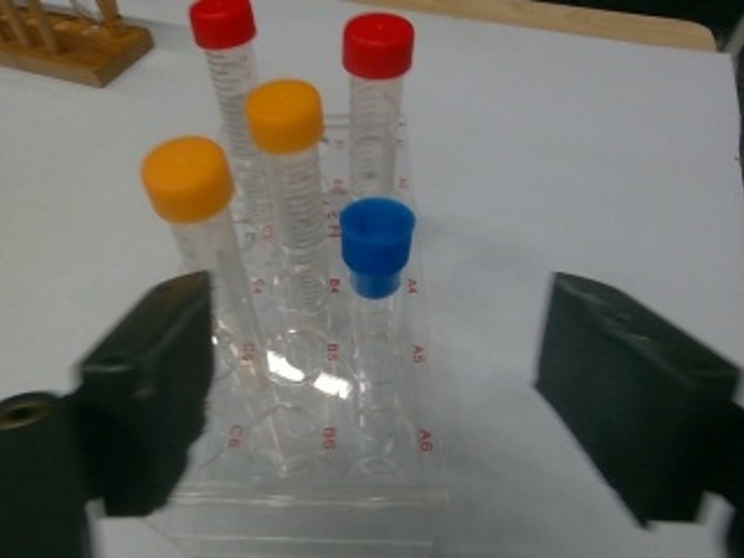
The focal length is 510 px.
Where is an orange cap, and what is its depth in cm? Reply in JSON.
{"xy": [184, 168], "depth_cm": 11.9}
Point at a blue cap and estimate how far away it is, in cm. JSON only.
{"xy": [377, 217], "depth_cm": 11.0}
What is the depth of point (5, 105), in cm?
36.8
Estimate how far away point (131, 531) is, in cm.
18.2
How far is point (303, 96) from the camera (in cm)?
13.4
